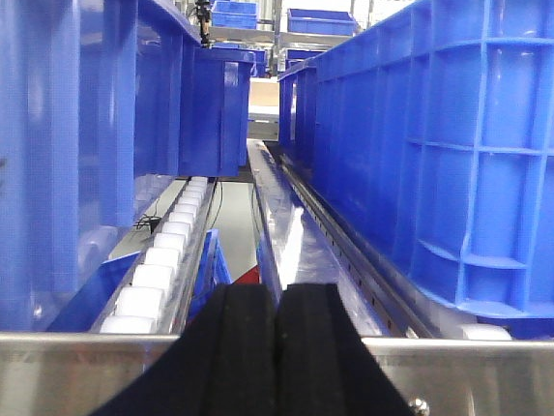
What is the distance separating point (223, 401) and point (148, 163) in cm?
40.3

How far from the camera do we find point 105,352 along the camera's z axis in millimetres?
176

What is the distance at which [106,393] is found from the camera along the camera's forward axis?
17.2cm

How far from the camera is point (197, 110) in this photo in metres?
0.664

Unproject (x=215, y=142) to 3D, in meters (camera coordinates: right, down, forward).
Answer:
(-0.090, -0.094, 0.685)

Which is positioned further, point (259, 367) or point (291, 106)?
point (291, 106)

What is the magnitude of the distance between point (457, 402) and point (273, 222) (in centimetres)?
26.3

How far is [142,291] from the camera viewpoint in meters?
0.282

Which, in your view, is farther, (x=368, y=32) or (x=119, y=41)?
(x=368, y=32)

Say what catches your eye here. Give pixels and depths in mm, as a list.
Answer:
- steel rail [65, 378]: 174 mm

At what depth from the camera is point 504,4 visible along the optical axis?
205 mm

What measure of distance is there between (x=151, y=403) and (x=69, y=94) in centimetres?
17.4

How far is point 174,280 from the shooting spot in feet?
1.019

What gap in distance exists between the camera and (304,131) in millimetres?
699

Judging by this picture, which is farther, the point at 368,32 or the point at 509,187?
the point at 368,32

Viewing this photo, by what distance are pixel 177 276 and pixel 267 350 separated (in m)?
0.241

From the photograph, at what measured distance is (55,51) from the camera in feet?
0.635

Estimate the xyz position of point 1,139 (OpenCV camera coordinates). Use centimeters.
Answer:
(-9.9, -2.5, 17.0)
